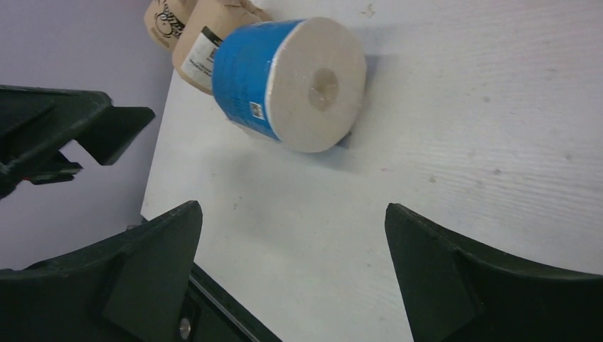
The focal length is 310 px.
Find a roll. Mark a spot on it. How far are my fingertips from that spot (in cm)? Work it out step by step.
Where the fingertips would meet: at (292, 208), depth ~ 14.9 cm
Roll: at (289, 78), depth ~ 23.5 cm
Forward = object depth - fingertip depth = 23.5 - 14.9 = 8.6 cm
Right of the fingertips ~ -0.4 cm
Down from the fingertips ~ -8.8 cm
Straight-line distance = sqrt(forward**2 + right**2 + down**2) = sqrt(8.6**2 + (-0.4)**2 + (-8.8)**2) = 12.3 cm
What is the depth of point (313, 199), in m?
0.321
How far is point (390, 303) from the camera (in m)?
0.242
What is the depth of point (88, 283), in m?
0.068
